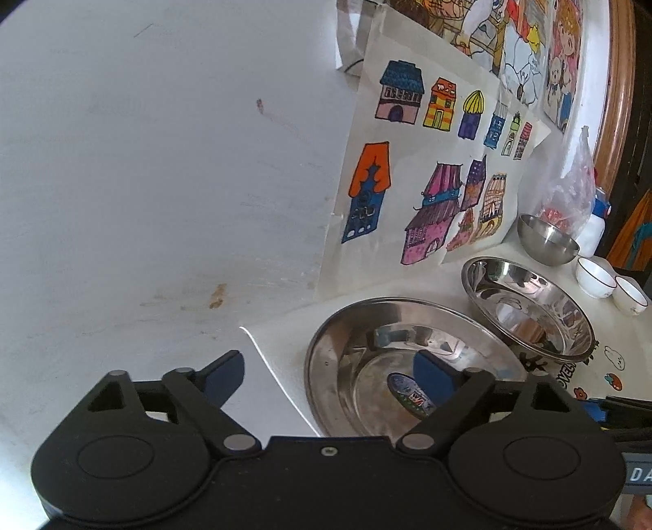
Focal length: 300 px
The straight-line distance between the point at <568, 238> and the plastic bag at <575, 192> is 5 inches.
The range from the camera to the plastic bag at <575, 192> is 17 inches.
The distance between the lens and the deeper steel plate at <530, 310> is 11 inches.
